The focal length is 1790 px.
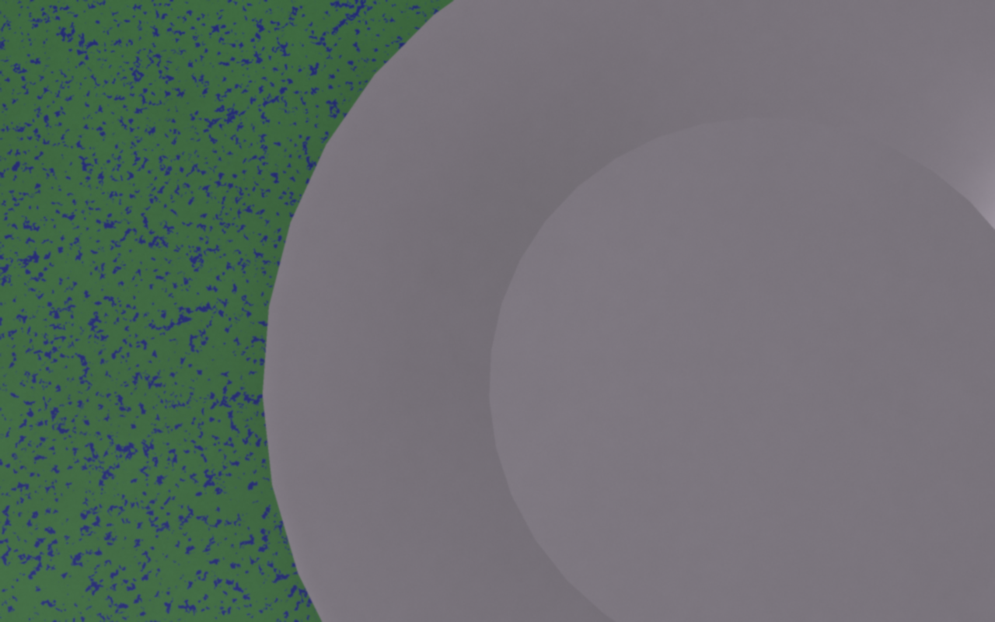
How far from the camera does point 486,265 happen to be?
329 millimetres

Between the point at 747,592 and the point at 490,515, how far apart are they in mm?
47

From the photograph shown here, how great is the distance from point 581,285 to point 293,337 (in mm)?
54

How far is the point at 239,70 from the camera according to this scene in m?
0.346

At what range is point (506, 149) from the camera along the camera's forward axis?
33.1 centimetres

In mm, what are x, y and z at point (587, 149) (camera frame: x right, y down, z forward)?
(17, -30, 336)

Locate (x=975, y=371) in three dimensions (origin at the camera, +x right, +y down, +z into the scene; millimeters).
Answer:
(87, 11, 327)

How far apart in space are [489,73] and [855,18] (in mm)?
70

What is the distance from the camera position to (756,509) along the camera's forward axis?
0.321 m

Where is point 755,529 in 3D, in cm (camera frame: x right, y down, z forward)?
(4.6, 3.9, 32.0)

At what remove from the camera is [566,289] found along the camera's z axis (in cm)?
33.1

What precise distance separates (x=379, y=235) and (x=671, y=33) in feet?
0.221

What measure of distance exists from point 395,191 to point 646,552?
0.079m

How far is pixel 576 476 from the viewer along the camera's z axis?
1.056 feet

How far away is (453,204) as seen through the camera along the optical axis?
32.8 centimetres

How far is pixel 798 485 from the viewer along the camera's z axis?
0.322 metres

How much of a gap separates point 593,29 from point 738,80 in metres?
0.029

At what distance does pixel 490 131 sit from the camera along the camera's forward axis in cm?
33.1
